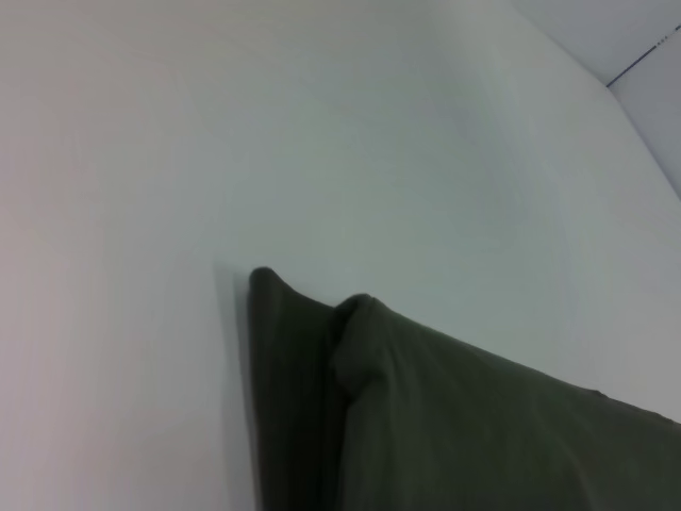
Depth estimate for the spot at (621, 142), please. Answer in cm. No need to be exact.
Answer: 99
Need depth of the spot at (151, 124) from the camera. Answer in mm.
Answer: 291
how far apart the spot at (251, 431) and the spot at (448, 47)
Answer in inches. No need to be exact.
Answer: 22
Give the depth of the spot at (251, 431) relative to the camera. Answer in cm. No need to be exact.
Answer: 23
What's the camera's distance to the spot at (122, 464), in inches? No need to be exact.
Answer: 8
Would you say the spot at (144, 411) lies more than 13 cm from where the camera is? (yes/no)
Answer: Yes
